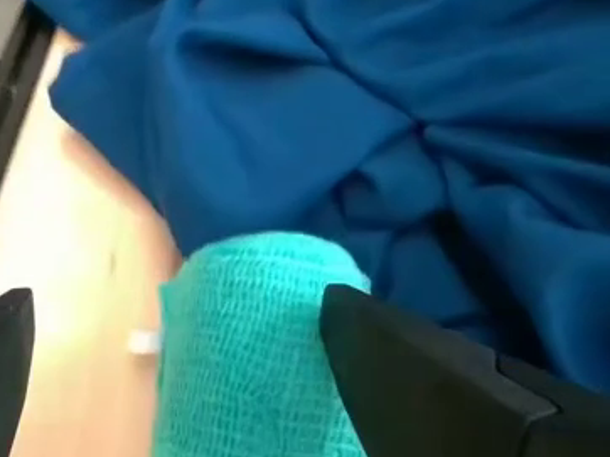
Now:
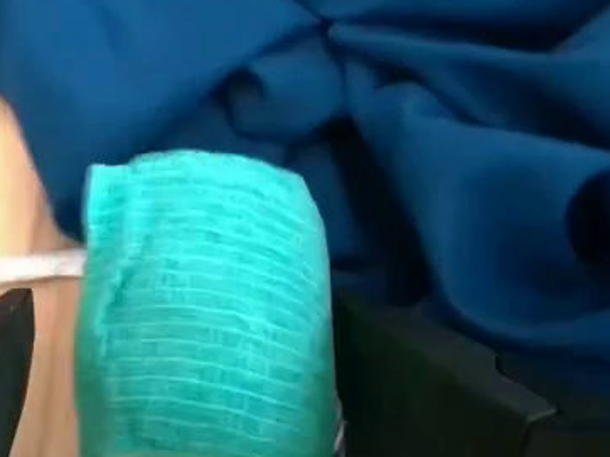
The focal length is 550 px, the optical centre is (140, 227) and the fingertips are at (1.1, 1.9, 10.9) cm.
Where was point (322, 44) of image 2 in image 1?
[419, 144]
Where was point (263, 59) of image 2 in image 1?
[372, 160]
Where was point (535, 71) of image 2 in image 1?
out of view
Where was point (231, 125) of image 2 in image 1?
[342, 214]
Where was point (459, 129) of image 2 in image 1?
[562, 231]
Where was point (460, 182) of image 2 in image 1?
[567, 277]
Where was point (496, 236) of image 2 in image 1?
[602, 324]
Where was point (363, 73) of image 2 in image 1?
[460, 171]
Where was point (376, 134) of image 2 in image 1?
[482, 229]
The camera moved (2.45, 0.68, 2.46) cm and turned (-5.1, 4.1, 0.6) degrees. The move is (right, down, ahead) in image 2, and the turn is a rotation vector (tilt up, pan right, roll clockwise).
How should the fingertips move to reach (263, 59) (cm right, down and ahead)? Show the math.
Match in image 1: (372, 160)
Lens distortion: small
Corrected for the turn = (372, 160) rotated by (5.1, -4.1, -0.6) degrees = (329, 110)
Parallax in x = 329 - 263 = 66 px
Pixels from centre = 329 - 140 = 189 px
Depth = (focal length * move right - pixels from centre * move ahead) / parallax = (550 * 2.45 - 189 * 2.46) / 66 = (1347.5 - 464.94) / 66 = 882.56 / 66 = 13.4 cm
Right of the camera = (x - centre x) * depth / focal length = (263 - 140) * 13.4 / 550 = 3.0 cm
Down from the camera = (y - centre y) * depth / focal length = (59 - 227) * 13.4 / 550 = -4.1 cm
Offset = (right, down, depth) - fingertips = (3.0, -4.1, 13.4) - (1.1, 1.9, 10.9) = (1.9, -6.0, 2.5) cm
Between the fingers? no
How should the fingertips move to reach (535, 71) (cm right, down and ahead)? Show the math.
Match in image 1: out of view, so can't triangulate
Estimated depth ~ 9.5 cm
Right of the camera = (x - centre x) * depth / focal length = (535 - 140) * 9.5 / 550 = 6.8 cm
Down from the camera = (y - centre y) * depth / focal length = (71 - 227) * 9.5 / 550 = -2.7 cm
Offset = (right, down, depth) - fingertips = (6.8, -2.7, 9.5) - (1.1, 1.9, 10.9) = (5.7, -4.6, -1.4) cm
Between the fingers? no
